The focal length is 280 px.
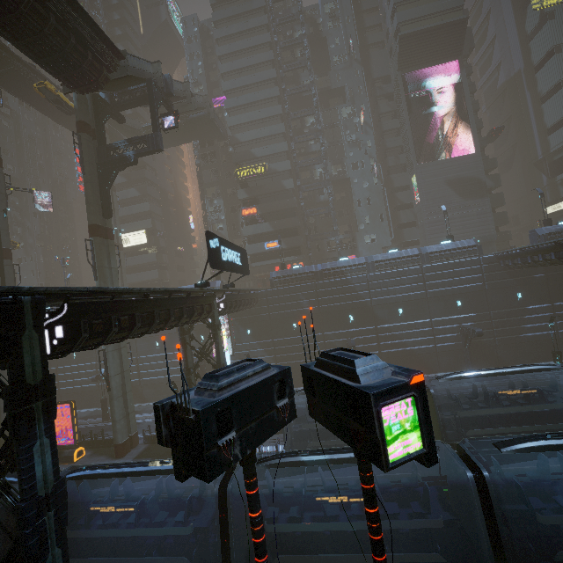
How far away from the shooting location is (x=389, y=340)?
3178 cm

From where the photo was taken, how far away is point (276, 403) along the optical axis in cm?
624

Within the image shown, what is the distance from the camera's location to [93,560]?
10250 millimetres

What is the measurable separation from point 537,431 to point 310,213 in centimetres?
3779

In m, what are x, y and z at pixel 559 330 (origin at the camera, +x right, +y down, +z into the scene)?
(28.98, 5.08, 29.30)

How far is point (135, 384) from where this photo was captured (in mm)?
36188

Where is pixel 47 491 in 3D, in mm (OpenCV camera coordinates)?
(-6466, 5808, 7793)

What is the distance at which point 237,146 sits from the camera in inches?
1790

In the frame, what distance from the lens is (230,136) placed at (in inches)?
1784

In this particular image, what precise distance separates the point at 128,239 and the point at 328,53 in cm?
4658

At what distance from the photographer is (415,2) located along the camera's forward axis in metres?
40.3

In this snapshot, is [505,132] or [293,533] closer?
[293,533]

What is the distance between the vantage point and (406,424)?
4.58 meters

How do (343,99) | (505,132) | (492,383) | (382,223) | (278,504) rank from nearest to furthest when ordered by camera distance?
(278,504), (492,383), (382,223), (343,99), (505,132)

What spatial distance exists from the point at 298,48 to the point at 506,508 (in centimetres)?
6014

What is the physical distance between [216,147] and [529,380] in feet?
169

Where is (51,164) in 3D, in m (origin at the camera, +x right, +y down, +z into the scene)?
(-51.20, -25.94, 62.66)

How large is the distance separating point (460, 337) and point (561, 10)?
61.4 metres

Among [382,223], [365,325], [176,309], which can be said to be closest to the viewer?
[176,309]

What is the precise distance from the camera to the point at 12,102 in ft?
188

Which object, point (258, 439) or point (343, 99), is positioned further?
point (343, 99)

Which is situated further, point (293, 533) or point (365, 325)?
point (365, 325)

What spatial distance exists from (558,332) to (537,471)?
2776 cm
